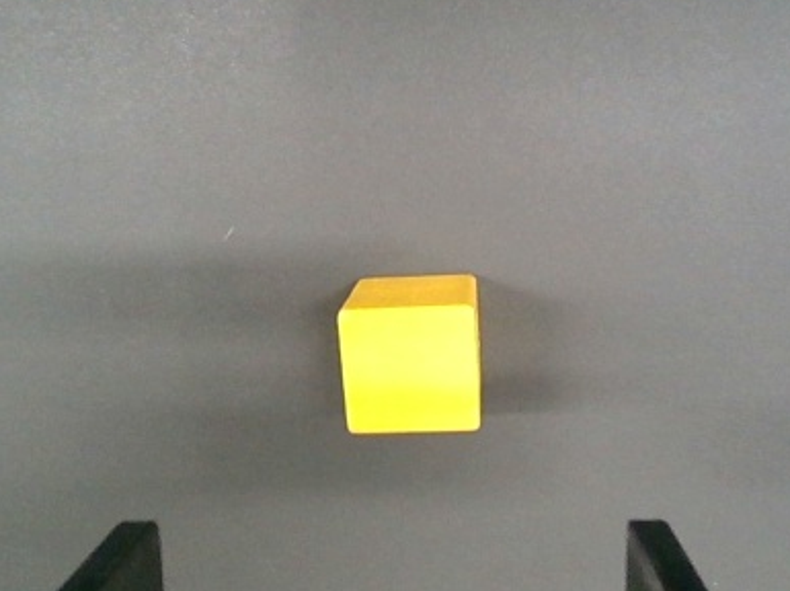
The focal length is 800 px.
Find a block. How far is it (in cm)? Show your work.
Pixel: (409, 327)
Edge pixels: (341, 353), (479, 353)
Size in the image = 479 - 341 = 138 px
True size ≈ 4.8 cm
Depth = focal length × true size / size in the image = 800 × 4.8 / 138 = 27.8 cm
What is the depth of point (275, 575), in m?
0.36
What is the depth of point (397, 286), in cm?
31.4
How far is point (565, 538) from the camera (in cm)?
35.3
